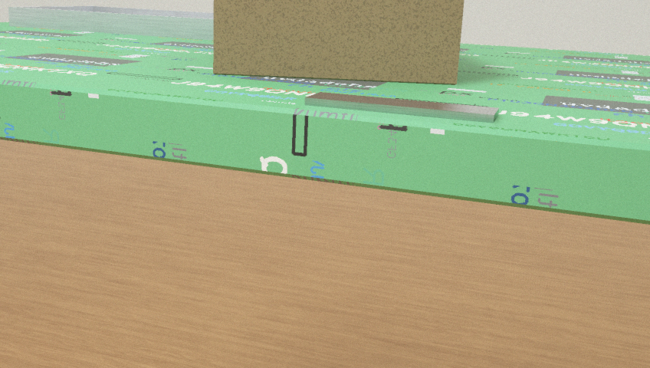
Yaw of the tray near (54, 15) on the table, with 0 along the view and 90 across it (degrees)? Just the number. 73
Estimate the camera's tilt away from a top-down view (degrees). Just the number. 75
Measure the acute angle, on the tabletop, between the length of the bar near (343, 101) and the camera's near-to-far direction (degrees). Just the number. 72
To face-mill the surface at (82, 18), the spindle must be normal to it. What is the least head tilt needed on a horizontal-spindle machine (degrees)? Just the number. 0
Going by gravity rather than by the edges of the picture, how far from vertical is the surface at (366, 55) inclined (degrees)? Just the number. 0
